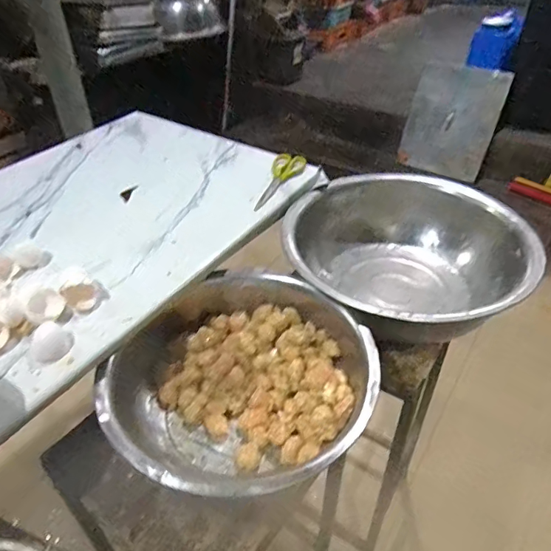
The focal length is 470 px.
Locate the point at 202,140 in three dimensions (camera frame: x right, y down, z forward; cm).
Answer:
(-16.2, -30.1, 104.1)

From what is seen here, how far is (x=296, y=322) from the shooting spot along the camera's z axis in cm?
71.7

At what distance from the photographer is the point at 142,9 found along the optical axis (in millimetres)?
2500

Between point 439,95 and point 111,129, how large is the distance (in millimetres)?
1802

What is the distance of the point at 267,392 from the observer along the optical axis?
0.656 metres

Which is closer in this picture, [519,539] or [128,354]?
[128,354]

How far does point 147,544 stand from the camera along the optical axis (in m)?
0.534

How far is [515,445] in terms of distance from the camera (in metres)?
1.488

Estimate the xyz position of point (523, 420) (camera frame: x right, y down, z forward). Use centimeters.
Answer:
(82.4, 48.2, 155.1)

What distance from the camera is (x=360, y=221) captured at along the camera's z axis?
957 mm

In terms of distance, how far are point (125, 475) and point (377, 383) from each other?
34.4 centimetres

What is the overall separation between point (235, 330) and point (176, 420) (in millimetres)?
160

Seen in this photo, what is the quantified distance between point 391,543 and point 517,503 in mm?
400

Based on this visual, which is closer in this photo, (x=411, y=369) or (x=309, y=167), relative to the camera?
(x=411, y=369)

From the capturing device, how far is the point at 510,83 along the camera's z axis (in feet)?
7.171

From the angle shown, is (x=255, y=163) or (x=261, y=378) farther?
(x=255, y=163)

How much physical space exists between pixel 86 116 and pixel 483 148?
79.73 inches

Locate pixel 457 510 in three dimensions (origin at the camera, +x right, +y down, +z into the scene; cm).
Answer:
(52.0, 66.9, 133.2)

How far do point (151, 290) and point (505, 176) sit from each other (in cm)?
216.4

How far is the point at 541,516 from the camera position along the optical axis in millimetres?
1304

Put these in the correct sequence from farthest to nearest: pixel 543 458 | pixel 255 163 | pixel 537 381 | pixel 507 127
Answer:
pixel 507 127, pixel 537 381, pixel 543 458, pixel 255 163

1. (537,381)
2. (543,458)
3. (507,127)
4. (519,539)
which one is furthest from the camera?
(507,127)

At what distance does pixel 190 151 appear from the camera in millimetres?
993
